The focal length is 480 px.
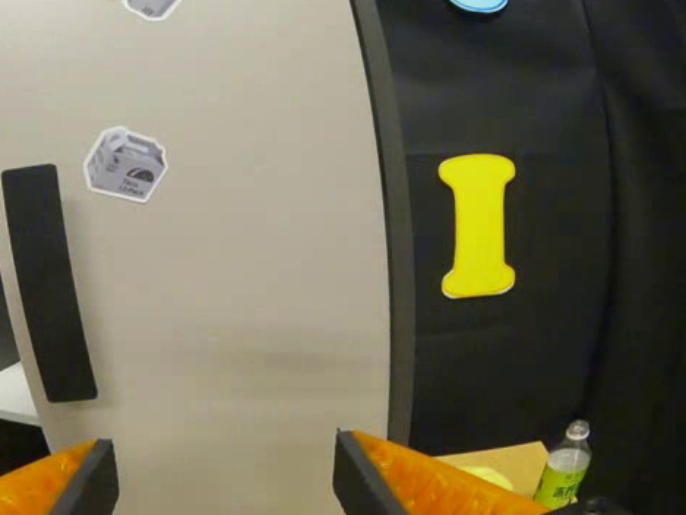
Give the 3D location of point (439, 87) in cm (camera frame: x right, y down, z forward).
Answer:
(20.6, -36.4, 84.6)

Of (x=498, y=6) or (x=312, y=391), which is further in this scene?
(x=498, y=6)

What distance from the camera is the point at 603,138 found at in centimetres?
86.0

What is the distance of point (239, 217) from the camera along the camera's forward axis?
0.980ft

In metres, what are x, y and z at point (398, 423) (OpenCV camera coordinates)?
(0.052, 0.150, 0.356)

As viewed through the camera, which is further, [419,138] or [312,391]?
[419,138]

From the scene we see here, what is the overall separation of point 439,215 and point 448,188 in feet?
0.205

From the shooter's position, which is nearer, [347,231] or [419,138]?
[347,231]

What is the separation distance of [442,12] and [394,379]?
2.710ft

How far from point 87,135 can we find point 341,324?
23.0 cm

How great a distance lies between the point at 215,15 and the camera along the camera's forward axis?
27.1cm

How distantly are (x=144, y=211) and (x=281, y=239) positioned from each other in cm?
9.4

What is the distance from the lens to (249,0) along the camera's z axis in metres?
0.273

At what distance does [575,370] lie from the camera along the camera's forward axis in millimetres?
959

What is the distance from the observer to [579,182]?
88.0 centimetres

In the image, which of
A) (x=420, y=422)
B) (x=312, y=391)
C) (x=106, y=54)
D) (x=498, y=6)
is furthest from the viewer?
(x=420, y=422)

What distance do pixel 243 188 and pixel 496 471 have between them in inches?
26.45

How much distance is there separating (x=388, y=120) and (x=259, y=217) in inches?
4.66

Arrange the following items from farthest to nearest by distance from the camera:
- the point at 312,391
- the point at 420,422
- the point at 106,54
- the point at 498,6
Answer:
the point at 420,422 > the point at 498,6 > the point at 312,391 > the point at 106,54

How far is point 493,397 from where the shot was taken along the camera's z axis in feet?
3.185

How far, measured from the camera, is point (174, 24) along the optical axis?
26.6cm

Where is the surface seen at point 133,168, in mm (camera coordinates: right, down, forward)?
(-135, -66, 278)

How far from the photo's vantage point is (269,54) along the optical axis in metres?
0.284
